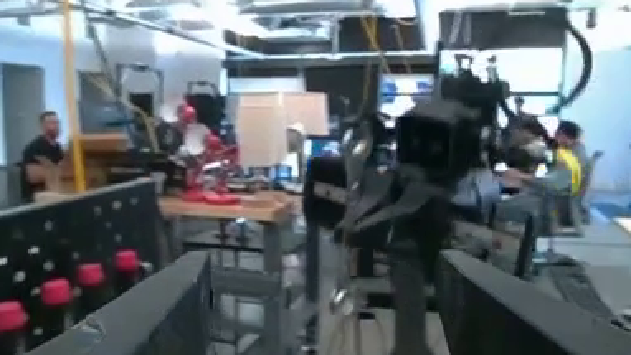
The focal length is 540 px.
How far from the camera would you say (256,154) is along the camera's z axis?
2283 millimetres

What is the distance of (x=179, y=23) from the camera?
5281 millimetres

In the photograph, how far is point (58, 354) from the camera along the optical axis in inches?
2.37

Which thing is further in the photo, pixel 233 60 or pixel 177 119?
pixel 233 60

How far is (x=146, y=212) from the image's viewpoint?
1.392 ft

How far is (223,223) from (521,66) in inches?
142.22

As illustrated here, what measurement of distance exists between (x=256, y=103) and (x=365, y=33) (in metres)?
3.15

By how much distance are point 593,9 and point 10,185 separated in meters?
5.28

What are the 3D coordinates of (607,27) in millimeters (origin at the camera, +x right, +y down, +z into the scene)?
(2757, -1429, 5219)

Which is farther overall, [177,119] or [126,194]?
[177,119]

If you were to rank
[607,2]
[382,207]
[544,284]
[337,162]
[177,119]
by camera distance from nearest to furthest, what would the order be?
1. [382,207]
2. [337,162]
3. [544,284]
4. [177,119]
5. [607,2]

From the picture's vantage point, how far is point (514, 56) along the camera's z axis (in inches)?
205.07

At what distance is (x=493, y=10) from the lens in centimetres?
520.4

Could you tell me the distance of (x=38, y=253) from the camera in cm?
31.0

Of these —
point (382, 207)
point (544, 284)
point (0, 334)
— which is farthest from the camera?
point (544, 284)

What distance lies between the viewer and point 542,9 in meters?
5.15

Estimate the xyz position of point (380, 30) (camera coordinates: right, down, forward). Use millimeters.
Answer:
(616, -1414, 5195)

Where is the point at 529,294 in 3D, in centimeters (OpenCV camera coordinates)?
(3.3, 1.8, 8.4)

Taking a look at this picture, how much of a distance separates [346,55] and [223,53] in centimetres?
122.4

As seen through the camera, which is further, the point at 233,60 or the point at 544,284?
the point at 233,60

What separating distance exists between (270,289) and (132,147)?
0.89 metres

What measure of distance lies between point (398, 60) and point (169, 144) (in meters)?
3.34

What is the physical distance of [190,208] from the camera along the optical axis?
2233 mm
